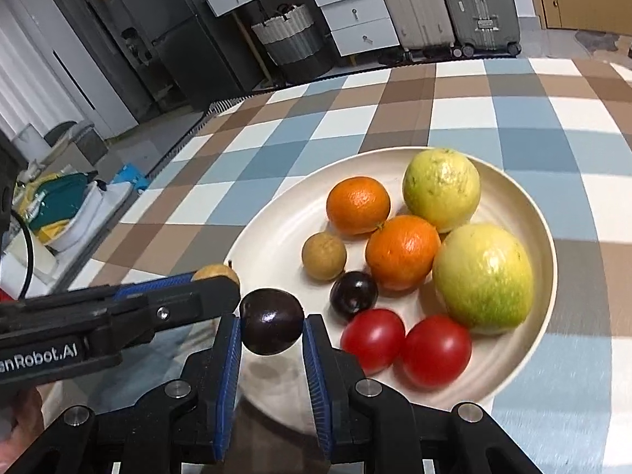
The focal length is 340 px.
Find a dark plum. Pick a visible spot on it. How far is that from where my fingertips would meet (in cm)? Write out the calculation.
Where the fingertips would meet: pixel (272, 335), depth ≈ 12.9 cm
Dark plum: pixel (271, 321), depth ≈ 12.0 cm
Forward = object depth − fingertip depth = 12.0 − 12.9 = -0.9 cm
Right of the fingertips ≈ -0.1 cm
Down from the fingertips ≈ -0.8 cm
Straight-line distance = √(forward² + right² + down²) = √((-0.9)² + (-0.1)² + (-0.8)²) = 1.2 cm
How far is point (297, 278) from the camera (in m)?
0.221
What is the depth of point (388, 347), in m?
0.141
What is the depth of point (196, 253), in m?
0.303
